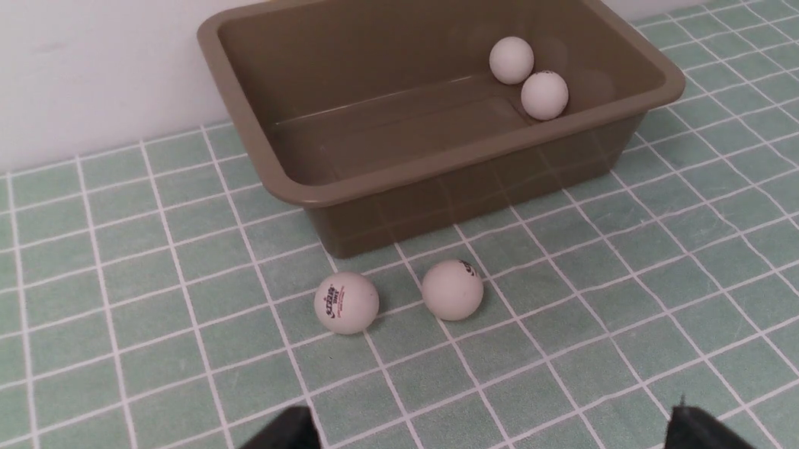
is the white table tennis ball near (452,288) less than 73 millimeters across
Reply YES or NO. YES
the spot where the box near (394,142) is: what camera-relative move (left/right, up/down, forward/back) gets the white table tennis ball near (452,288) there? Left: 53 millimeters; up: 120 millimeters; forward: 141 millimeters
